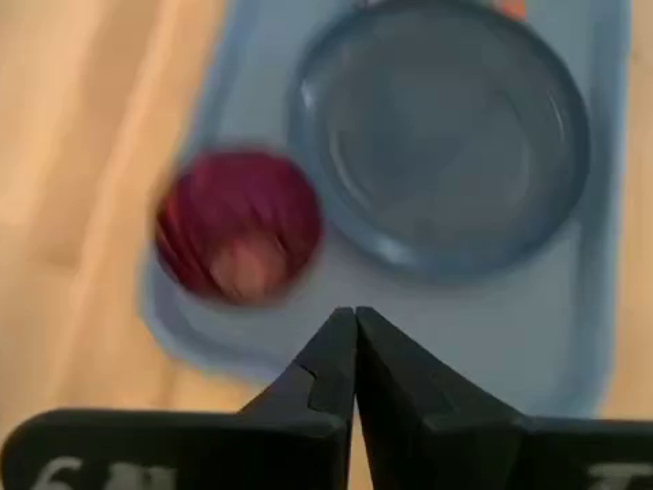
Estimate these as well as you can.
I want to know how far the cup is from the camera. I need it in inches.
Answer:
~9.5 inches
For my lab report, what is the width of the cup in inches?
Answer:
~3.5 inches
